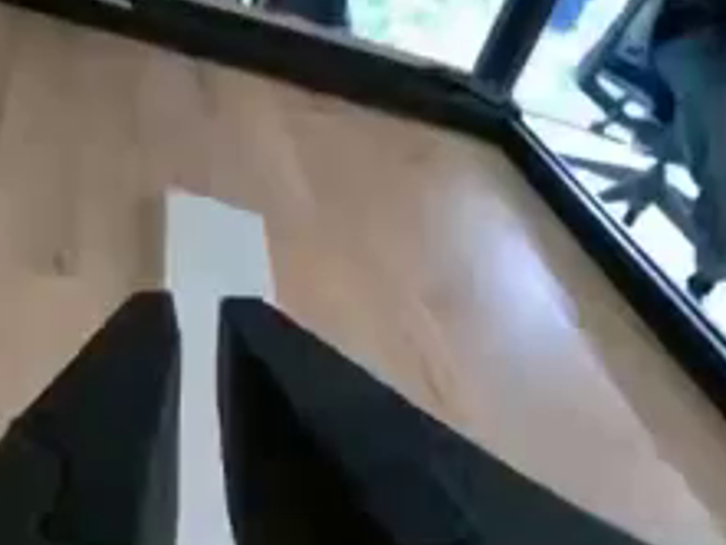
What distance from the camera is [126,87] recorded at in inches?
24.23

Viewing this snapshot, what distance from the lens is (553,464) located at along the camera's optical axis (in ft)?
1.469

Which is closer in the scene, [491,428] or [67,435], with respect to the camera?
[67,435]

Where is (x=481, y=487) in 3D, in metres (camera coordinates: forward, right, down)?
(0.071, 0.007, 0.013)

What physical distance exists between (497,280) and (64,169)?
0.758 ft

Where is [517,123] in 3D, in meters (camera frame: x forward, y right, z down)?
(0.796, 0.105, -0.108)

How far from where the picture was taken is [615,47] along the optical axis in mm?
2959

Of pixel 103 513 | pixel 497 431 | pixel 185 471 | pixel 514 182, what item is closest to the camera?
pixel 103 513

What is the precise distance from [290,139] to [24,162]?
0.651ft

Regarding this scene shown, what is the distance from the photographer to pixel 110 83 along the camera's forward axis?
24.05 inches

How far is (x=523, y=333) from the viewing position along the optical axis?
541mm

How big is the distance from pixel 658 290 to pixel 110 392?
0.554 metres

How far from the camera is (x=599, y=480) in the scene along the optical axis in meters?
0.454

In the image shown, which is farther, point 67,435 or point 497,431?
point 497,431

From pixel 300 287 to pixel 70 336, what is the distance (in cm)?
13.1

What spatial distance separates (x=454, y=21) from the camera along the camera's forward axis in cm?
307.0

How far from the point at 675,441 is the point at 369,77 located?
36.1cm

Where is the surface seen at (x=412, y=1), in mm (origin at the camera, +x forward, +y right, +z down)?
(3022, 131, -757)

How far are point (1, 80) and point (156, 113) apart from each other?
9.1cm

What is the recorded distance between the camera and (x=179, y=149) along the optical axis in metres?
0.570

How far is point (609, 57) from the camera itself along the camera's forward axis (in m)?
2.978

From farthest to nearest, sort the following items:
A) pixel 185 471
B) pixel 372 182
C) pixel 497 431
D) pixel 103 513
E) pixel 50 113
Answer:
pixel 372 182, pixel 50 113, pixel 497 431, pixel 185 471, pixel 103 513

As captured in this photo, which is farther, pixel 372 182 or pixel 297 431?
pixel 372 182
